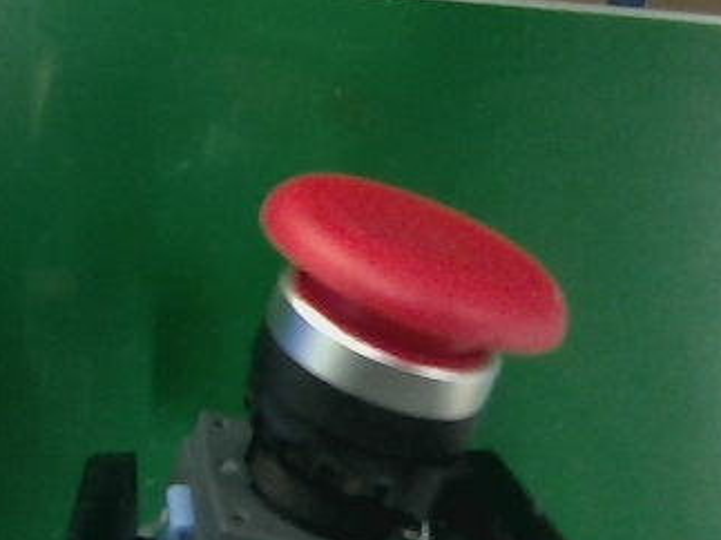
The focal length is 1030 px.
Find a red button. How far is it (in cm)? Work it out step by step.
Position in the image: (416, 280)
Edges: (264, 203), (554, 347)
Apparent size = √((554 - 264)² + (347 - 203)²) = 324 px
Real size ≈ 4.6 cm
Depth = focal length · real size / apparent size = 1030 · 4.6 / 324 = 14.6 cm
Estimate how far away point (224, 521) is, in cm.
13.0
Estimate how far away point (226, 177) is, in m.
0.18
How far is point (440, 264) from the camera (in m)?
0.14
